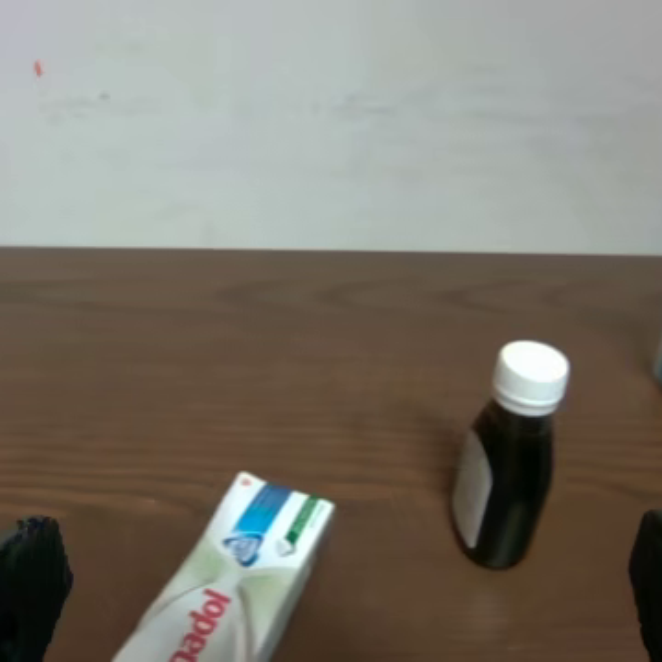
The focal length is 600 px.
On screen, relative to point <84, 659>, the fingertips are higher.
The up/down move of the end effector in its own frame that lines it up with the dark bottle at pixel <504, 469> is 10.1cm down.
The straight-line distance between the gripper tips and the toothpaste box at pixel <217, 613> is 16.7cm.
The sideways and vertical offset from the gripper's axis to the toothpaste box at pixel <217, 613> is 4.6cm to the left and 13.2cm down.
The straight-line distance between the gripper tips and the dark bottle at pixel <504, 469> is 19.1cm.
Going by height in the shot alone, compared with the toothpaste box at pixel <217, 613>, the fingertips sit higher.
